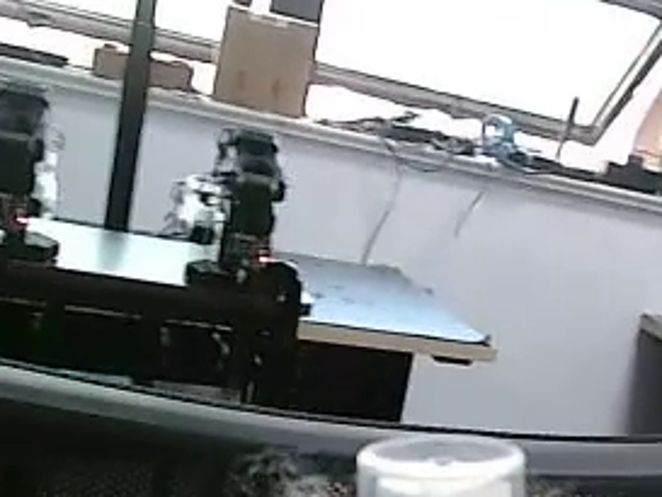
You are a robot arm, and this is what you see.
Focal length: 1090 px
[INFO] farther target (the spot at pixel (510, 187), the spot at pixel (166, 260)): The spot at pixel (510, 187)
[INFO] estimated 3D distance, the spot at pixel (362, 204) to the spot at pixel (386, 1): 1.3 ft
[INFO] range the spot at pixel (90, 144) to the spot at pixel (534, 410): 3.3 ft
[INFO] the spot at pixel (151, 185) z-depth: 6.9 ft
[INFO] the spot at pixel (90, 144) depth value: 6.8 ft
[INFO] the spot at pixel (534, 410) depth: 7.3 ft
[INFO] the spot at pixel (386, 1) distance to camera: 7.0 ft
